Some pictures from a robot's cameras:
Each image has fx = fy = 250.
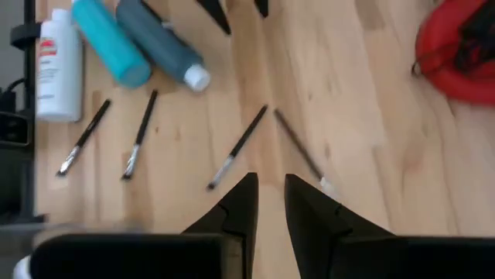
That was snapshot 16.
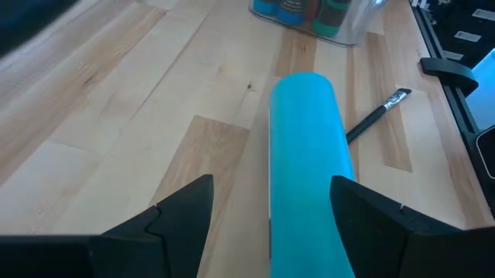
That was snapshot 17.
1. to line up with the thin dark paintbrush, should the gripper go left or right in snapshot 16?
left
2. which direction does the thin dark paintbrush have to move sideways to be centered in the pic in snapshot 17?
left
